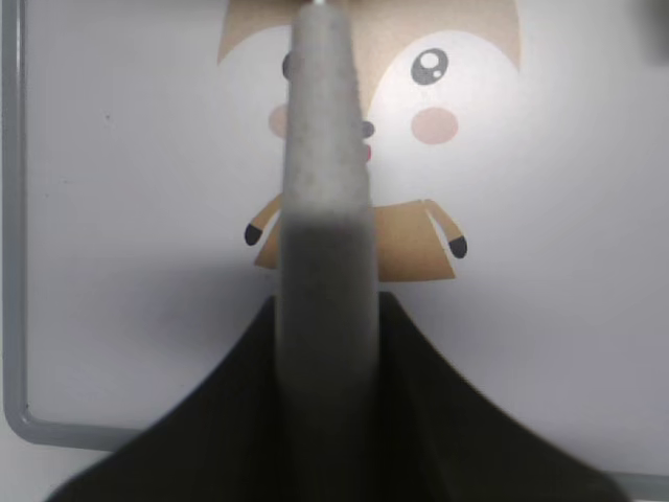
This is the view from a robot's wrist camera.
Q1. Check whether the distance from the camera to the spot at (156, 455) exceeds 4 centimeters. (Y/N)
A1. Y

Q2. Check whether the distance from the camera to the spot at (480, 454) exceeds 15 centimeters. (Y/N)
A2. N

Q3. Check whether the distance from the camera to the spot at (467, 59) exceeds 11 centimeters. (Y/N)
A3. Y

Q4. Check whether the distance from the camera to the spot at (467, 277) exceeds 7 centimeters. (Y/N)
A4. Y

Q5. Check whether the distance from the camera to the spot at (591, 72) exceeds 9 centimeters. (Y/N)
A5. Y

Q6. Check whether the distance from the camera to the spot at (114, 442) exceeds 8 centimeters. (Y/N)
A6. Y

